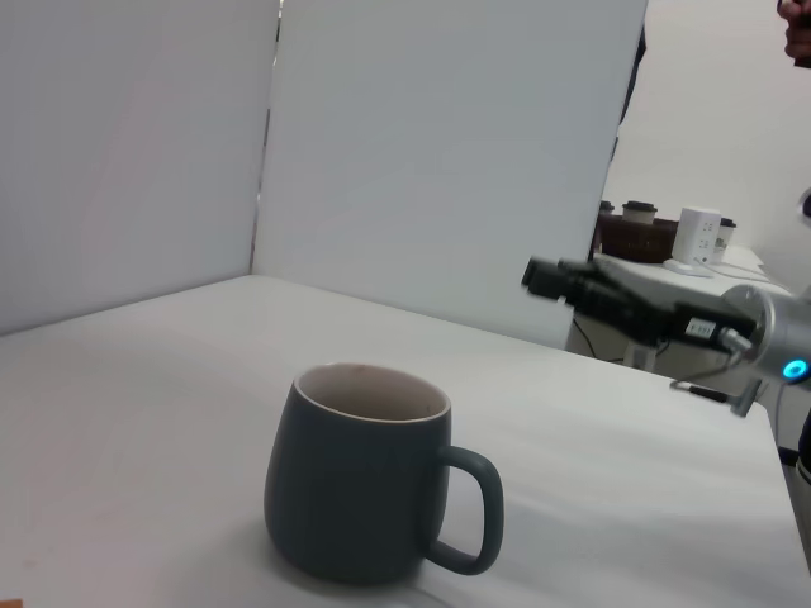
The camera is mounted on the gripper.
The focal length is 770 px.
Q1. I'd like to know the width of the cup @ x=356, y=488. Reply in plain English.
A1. From the image, the width of the cup @ x=356, y=488 is estimated at 113 mm.

